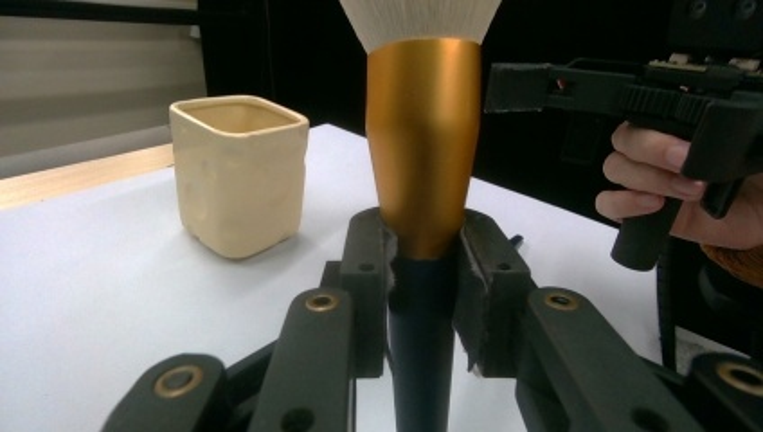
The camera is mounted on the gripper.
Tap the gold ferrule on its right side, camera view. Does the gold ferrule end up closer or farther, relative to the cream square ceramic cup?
closer

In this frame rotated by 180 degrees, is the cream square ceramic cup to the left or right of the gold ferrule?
right

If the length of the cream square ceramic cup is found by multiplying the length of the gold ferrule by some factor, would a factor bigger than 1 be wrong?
no

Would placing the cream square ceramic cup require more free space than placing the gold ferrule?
yes

